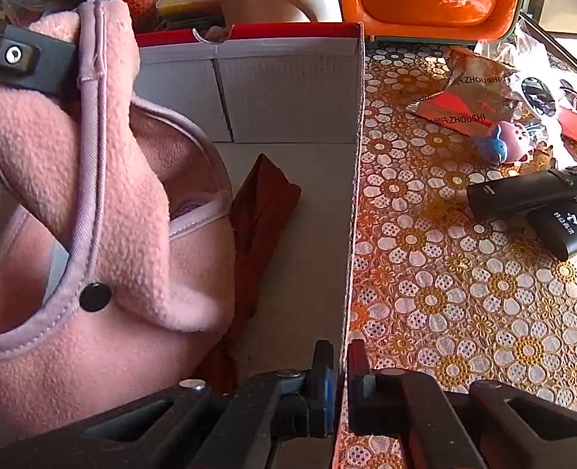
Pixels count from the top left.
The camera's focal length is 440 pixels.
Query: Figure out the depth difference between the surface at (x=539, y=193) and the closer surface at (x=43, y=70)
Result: 13.9 cm.
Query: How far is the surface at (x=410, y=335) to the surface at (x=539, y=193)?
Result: 13.6 cm.
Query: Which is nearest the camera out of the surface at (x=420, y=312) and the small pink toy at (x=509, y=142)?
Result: The surface at (x=420, y=312).
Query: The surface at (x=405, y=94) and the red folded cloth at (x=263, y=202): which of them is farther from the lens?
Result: The surface at (x=405, y=94).
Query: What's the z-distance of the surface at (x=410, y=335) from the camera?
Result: 23.8 cm.
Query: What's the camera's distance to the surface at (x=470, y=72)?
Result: 32.9 cm.
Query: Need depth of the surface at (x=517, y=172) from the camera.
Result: 29.7 cm.
